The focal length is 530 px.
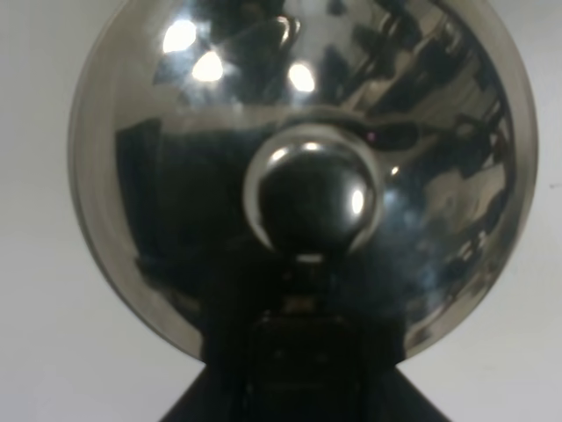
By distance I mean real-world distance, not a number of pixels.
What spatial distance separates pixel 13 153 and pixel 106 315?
3.78 inches

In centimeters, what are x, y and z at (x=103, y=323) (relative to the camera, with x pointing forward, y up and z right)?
(29.0, -6.2, -9.5)

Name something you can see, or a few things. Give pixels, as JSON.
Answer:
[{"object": "stainless steel teapot", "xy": [176, 176]}]

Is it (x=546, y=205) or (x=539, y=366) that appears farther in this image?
(x=539, y=366)

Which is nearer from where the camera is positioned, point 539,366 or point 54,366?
point 54,366

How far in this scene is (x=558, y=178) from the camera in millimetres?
237

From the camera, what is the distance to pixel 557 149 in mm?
226

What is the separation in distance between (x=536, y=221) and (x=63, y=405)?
25.7 cm

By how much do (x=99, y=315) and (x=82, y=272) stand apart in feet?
0.083

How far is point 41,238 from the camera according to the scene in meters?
0.269

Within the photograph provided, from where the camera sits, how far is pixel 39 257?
0.882ft

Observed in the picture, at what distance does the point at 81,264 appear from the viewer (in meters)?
0.281

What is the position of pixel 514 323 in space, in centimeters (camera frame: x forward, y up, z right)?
(32.4, -6.9, 14.1)

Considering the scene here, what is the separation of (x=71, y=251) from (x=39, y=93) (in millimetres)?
80

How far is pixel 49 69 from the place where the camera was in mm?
266

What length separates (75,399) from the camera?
28.4 cm

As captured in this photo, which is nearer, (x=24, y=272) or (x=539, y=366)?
(x=24, y=272)

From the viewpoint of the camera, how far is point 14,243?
262mm
